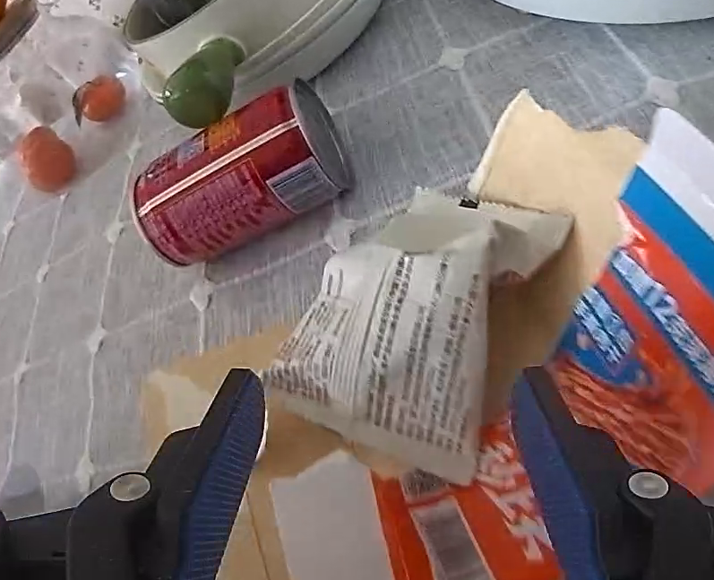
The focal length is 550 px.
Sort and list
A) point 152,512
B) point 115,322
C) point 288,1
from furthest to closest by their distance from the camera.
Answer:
point 115,322
point 288,1
point 152,512

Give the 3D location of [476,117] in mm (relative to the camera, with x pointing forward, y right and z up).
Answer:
(214, 49, 70)

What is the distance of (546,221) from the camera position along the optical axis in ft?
0.465

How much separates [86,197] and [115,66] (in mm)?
113

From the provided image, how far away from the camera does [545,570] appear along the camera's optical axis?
12.5 centimetres

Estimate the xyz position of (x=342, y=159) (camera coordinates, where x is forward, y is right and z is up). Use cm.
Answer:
(22.7, -0.6, 5.4)

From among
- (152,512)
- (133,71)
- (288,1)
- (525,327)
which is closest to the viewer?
(152,512)

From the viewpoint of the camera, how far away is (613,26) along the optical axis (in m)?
0.204

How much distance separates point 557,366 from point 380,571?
0.240ft

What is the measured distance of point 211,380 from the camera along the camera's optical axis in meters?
0.191

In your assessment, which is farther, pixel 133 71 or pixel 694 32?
pixel 133 71

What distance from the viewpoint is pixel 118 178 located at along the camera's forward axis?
12.89 inches

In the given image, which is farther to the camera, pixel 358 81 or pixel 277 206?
pixel 358 81

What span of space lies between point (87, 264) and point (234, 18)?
164 mm

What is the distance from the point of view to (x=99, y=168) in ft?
1.148

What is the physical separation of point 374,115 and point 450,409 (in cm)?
15.2

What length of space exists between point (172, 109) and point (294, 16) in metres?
0.073

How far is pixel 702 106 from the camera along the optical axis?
0.546 feet

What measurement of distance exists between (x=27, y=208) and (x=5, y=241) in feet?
0.103

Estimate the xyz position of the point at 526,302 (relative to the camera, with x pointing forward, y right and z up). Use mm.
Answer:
(151, 48, -4)

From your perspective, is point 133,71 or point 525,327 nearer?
point 525,327

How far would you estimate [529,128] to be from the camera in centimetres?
15.1

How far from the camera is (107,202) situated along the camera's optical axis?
320 mm
